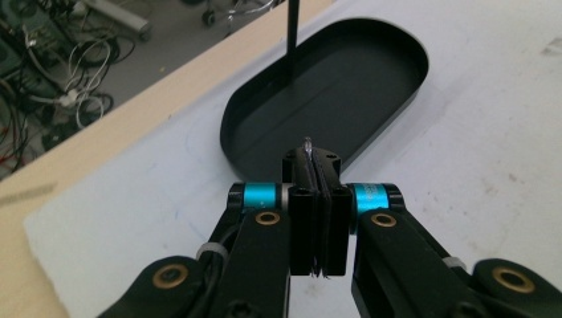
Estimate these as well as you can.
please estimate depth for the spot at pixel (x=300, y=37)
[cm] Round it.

Approx. 43cm

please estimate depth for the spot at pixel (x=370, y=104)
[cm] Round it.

Approx. 36cm

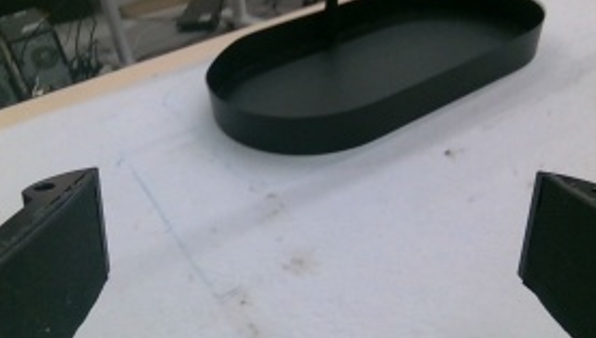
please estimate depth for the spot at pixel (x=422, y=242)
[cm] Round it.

Approx. 25cm

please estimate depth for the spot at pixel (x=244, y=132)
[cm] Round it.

Approx. 32cm

